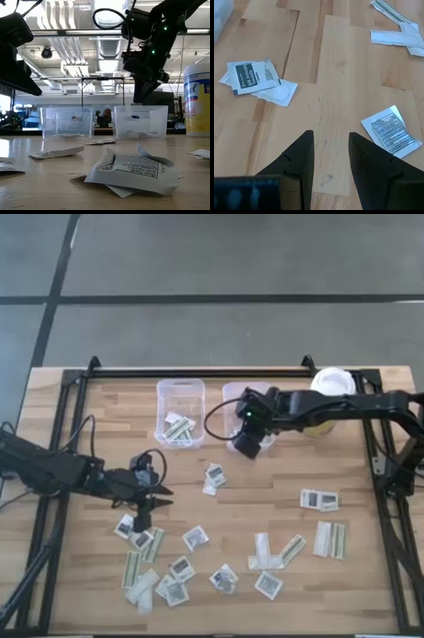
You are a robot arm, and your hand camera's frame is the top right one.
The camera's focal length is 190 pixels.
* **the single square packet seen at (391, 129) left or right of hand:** right
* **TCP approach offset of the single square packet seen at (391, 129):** 10.0 centimeters
